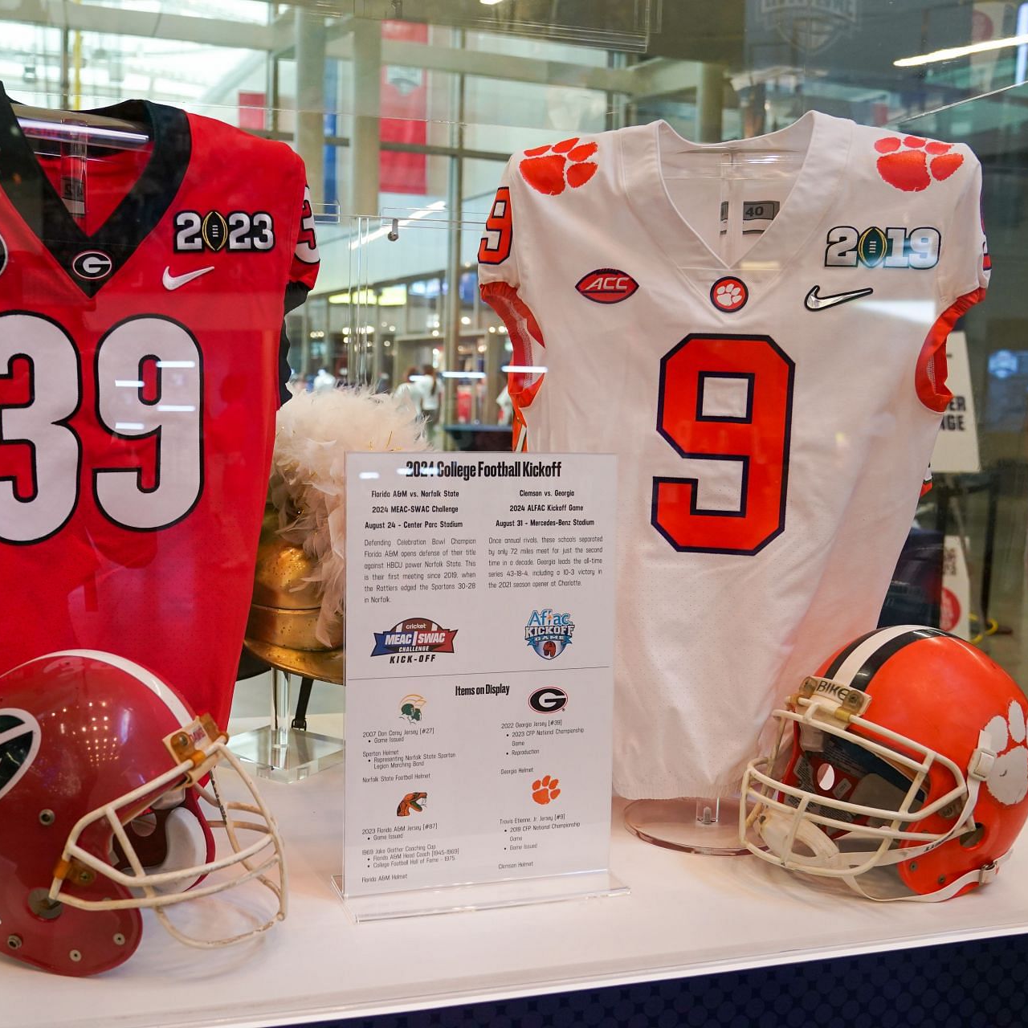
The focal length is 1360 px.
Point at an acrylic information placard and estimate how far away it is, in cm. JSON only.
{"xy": [476, 680], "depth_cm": 133.8}
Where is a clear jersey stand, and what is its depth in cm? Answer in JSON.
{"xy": [689, 825], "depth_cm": 154.1}
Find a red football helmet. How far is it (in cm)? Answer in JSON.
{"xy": [89, 811], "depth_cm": 114.0}
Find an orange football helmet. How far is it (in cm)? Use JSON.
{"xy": [899, 768], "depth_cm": 132.6}
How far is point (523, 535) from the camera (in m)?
1.354
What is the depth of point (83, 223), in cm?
138.5
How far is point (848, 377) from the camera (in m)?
1.496
